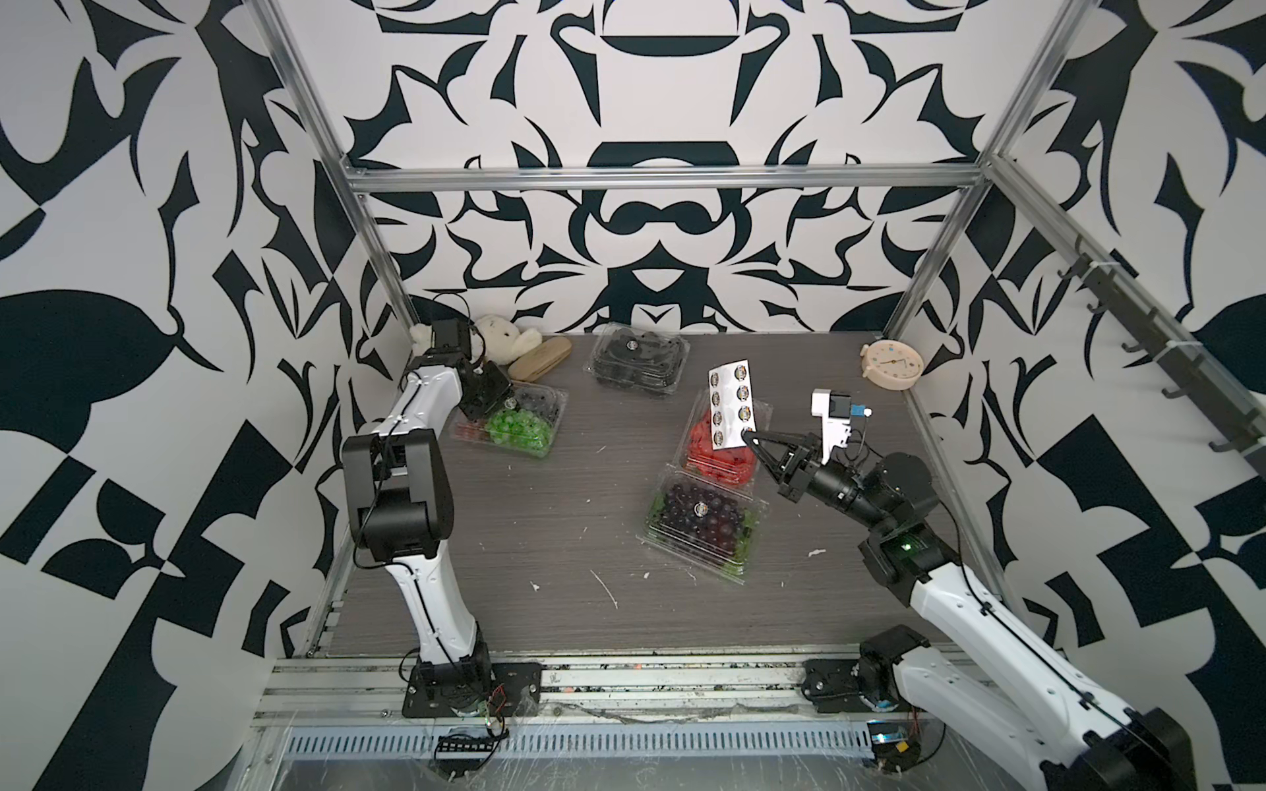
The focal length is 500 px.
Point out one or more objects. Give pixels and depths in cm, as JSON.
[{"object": "empty stacked clamshell boxes", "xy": [626, 352], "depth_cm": 109.0}, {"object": "beige alarm clock", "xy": [887, 364], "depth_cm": 114.0}, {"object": "purple grape clamshell box", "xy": [715, 528], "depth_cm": 84.2}]
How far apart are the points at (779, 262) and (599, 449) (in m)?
0.58
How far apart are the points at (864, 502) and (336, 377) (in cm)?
92.6
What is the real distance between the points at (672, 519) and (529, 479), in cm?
30.6
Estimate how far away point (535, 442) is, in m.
0.96
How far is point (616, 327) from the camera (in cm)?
112.9
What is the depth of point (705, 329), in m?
1.26
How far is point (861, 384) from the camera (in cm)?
114.6
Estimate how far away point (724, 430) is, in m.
0.71
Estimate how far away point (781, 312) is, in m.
1.23
